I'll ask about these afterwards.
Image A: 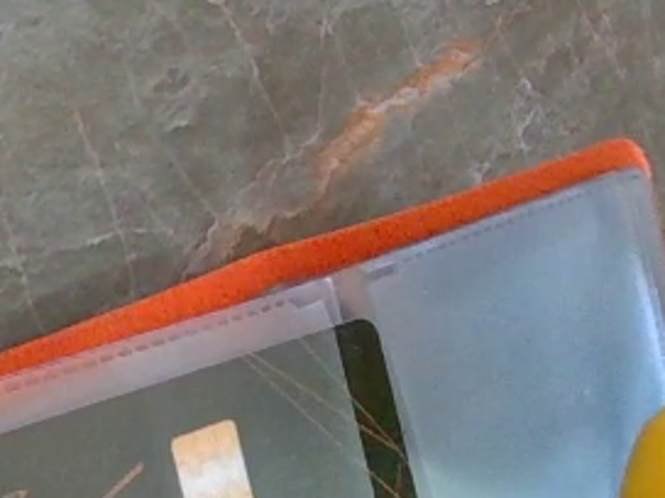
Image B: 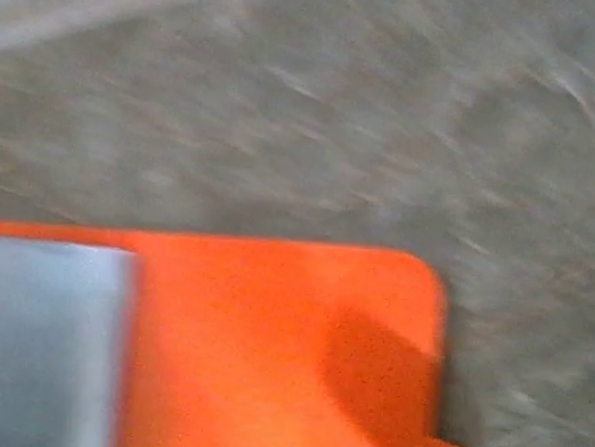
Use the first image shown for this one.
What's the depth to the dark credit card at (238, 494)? approx. 10.3 cm
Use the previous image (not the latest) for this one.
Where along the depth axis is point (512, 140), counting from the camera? approx. 18.4 cm
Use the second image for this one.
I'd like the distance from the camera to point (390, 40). approx. 12.1 cm
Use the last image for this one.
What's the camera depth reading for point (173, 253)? approx. 13.7 cm
